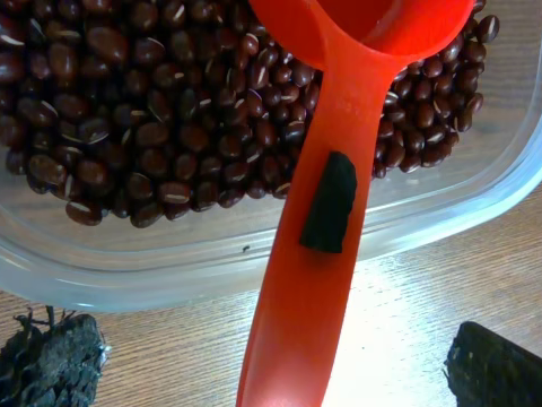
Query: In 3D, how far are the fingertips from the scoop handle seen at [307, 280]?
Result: roughly 3.2 cm
